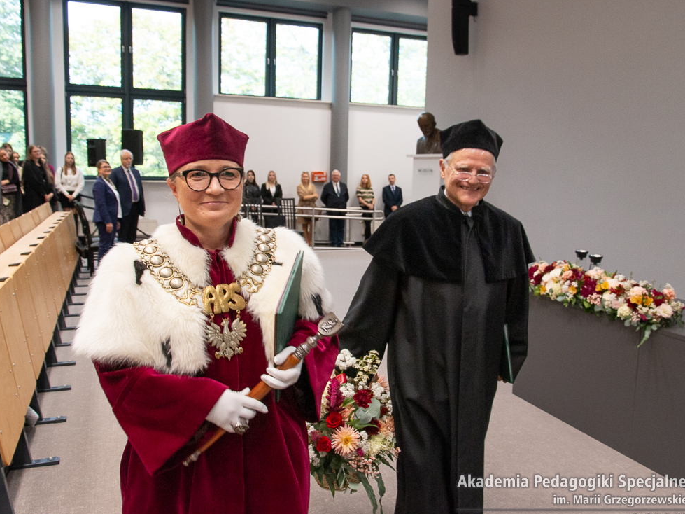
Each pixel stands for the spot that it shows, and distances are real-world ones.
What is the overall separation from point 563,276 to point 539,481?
1.32m

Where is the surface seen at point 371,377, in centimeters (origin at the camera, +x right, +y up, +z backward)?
(12, -48, -227)

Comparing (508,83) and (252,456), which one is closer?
(252,456)

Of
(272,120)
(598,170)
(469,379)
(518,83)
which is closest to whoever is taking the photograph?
(469,379)

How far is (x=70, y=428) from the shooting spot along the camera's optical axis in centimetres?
333

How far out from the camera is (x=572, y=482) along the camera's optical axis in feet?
9.54

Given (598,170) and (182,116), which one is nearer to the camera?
(598,170)

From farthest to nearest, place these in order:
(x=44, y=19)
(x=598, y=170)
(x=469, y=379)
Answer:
(x=44, y=19)
(x=598, y=170)
(x=469, y=379)

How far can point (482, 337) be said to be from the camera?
2083 millimetres

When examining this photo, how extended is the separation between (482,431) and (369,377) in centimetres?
47

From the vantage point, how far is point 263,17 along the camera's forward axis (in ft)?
43.0

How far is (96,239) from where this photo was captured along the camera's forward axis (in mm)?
10975

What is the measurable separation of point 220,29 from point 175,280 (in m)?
12.9

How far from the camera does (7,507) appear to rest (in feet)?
7.50

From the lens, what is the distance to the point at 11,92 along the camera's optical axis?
11702 mm

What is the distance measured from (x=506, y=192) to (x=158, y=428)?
596 centimetres

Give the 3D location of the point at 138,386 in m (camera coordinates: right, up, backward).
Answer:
(-0.44, -0.28, -1.20)

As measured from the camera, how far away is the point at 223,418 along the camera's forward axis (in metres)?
1.20

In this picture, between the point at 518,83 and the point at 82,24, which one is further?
the point at 82,24

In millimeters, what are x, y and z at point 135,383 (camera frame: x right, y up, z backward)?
(-445, -271, -1206)

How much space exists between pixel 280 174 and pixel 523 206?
7990 millimetres

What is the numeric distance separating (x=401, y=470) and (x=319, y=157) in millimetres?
11963

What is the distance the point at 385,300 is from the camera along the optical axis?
7.31 feet
